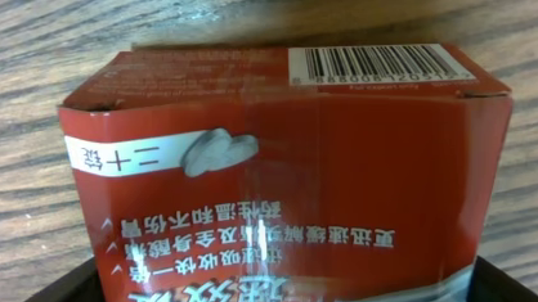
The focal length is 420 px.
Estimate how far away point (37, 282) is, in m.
0.119
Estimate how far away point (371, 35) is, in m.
0.091
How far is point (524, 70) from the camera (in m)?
0.093
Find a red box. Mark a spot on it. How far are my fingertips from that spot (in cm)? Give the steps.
Where the fingertips would meet: at (281, 267), depth: about 9.5 cm
Red box: at (283, 166), depth: about 6.3 cm
Ahead = object depth - fingertip depth = 6.3 - 9.5 = -3.2 cm
Right of the fingertips: about 0.0 cm
Down from the fingertips: about -2.7 cm
Distance = sqrt(ahead^2 + right^2 + down^2) = sqrt((-3.2)^2 + 0.0^2 + (-2.7)^2) = 4.2 cm
